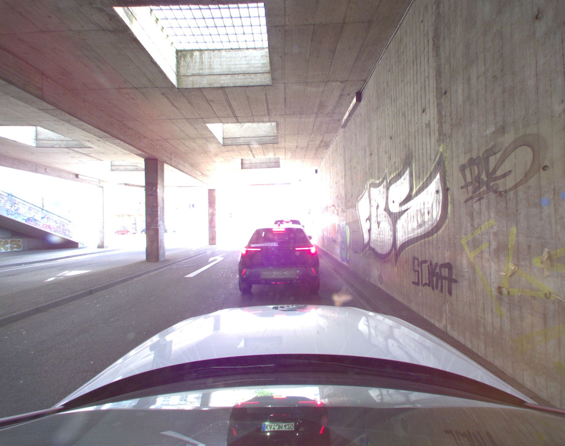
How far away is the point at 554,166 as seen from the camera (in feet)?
5.23

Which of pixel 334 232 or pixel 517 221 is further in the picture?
pixel 334 232

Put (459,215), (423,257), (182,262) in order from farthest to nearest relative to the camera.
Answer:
(182,262), (423,257), (459,215)

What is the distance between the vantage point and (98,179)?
50.1 feet

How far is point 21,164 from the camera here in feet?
36.6

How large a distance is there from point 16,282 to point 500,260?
35.6 feet

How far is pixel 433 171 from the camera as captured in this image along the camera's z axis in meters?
2.91

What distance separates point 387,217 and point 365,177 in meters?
1.47

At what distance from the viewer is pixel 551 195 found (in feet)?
5.27

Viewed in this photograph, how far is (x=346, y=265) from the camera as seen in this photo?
7203 millimetres

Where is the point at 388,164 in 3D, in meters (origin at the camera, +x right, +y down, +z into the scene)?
(2.10, -1.13, 4.20)

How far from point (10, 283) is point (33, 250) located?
1191 cm

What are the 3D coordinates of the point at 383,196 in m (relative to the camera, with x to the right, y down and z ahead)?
(2.14, -0.55, 4.49)

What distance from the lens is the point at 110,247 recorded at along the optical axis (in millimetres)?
16403

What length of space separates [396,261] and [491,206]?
6.82 feet

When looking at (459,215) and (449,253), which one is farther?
(449,253)

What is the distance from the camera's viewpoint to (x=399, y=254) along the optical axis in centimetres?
382

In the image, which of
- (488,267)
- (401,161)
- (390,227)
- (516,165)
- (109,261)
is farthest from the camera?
(109,261)

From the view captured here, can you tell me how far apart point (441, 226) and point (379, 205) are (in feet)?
6.25

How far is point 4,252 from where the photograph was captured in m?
13.1

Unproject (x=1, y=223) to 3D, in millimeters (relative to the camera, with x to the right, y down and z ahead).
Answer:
(-16038, 40, 12714)

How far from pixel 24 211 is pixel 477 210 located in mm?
19810

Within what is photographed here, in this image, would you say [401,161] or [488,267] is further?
[401,161]
